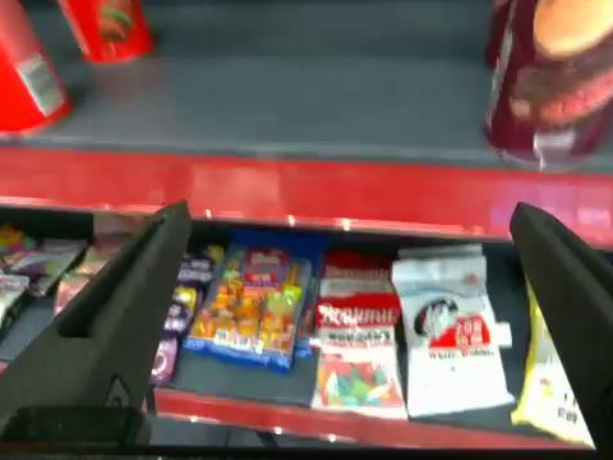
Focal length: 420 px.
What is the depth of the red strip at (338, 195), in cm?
25.8
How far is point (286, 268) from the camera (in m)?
0.683
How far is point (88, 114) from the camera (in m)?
0.316
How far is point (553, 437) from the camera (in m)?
0.518
